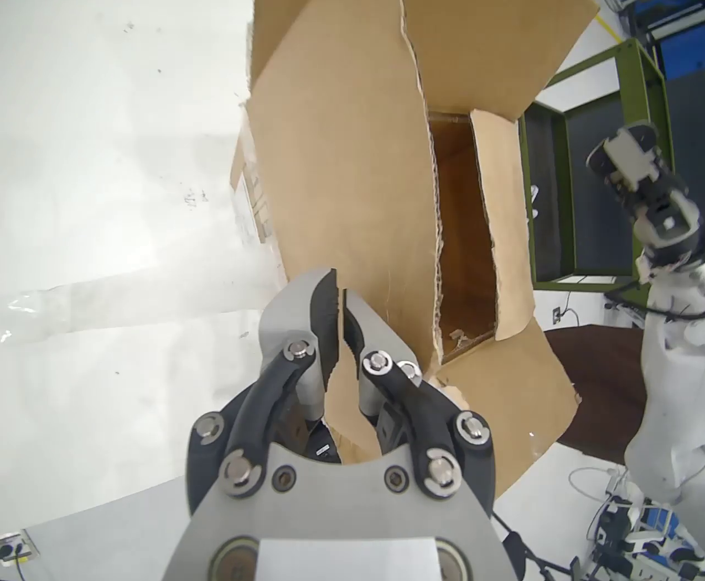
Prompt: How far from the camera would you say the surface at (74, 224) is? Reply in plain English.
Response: The depth is 23.4 cm.

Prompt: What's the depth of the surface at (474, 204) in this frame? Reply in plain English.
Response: I'd say 37.0 cm.

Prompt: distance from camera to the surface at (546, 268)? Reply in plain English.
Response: It's 103.3 cm away.

